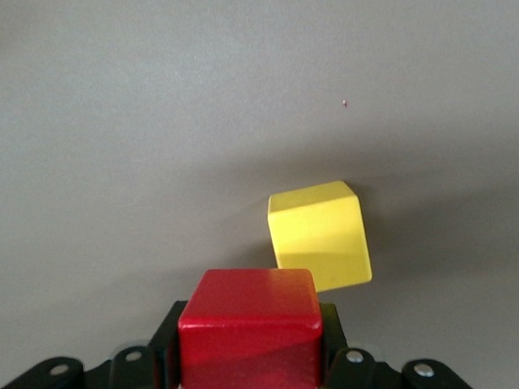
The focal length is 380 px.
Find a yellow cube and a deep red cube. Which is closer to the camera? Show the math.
Yellow cube: at (319, 237), depth ~ 20.3 cm
Deep red cube: at (250, 337), depth ~ 13.1 cm
Depths: 13.1 < 20.3
Closer to the camera: deep red cube
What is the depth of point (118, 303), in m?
0.259
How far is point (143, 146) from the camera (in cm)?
24.1
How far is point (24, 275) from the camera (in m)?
0.254
